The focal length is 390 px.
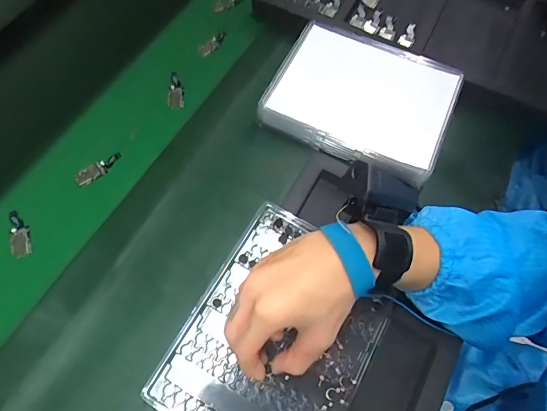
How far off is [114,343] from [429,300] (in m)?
0.310

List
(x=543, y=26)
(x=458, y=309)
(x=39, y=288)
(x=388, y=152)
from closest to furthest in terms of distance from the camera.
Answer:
(x=458, y=309), (x=39, y=288), (x=543, y=26), (x=388, y=152)

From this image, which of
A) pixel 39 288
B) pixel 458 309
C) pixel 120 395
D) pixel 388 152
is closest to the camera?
pixel 458 309

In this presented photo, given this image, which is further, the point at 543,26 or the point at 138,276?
the point at 543,26

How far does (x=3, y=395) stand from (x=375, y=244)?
1.220ft

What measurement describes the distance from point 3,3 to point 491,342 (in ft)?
2.759

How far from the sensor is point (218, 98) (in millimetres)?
511

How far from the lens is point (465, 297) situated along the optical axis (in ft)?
1.098

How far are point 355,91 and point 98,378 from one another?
0.525 metres

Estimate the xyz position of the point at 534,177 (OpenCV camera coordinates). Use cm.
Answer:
(47.2, -5.1, 70.6)

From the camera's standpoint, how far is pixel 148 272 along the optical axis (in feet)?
1.406

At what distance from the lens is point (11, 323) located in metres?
0.401

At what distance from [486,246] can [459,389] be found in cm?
25.0

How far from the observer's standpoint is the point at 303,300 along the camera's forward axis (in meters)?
0.287

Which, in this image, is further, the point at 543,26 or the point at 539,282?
the point at 543,26

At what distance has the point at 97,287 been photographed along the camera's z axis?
0.418 metres

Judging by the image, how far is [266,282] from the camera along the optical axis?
11.60 inches

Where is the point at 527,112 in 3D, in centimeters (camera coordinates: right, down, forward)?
(34.7, -12.7, 53.3)

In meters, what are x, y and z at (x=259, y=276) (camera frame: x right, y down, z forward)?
(-0.011, 0.056, 0.305)

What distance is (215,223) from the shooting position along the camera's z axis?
1.490 feet

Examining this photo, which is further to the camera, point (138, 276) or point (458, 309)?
point (138, 276)

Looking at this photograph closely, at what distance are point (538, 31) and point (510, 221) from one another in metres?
0.386

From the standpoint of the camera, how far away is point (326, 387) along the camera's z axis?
0.356 meters
